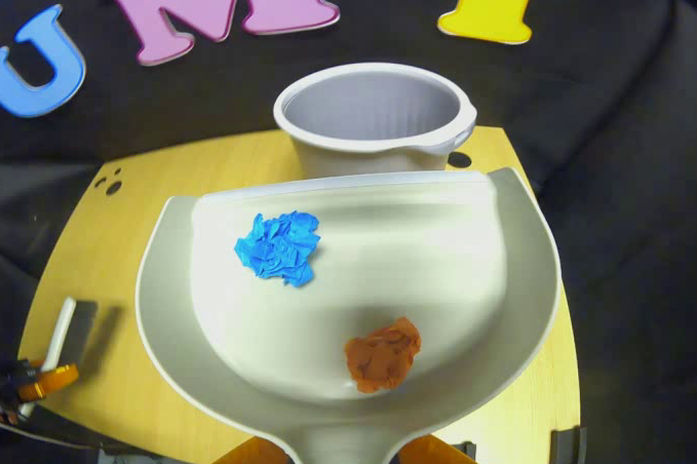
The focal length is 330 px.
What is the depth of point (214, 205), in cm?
18.2
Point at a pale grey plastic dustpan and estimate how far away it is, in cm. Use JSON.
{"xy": [434, 253], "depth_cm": 16.6}
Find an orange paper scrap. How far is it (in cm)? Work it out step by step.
Position in the image: (379, 355)
Endpoints: (351, 373), (420, 342)
Apparent size = sqrt((420 - 351)**2 + (373 - 342)**2) = 76 px
Real size ~ 3.5 cm
Distance from the camera = focal length * real size / apparent size = 330 * 3.5 / 76 = 15.2 cm
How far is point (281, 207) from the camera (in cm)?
17.7
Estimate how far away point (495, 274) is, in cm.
15.5
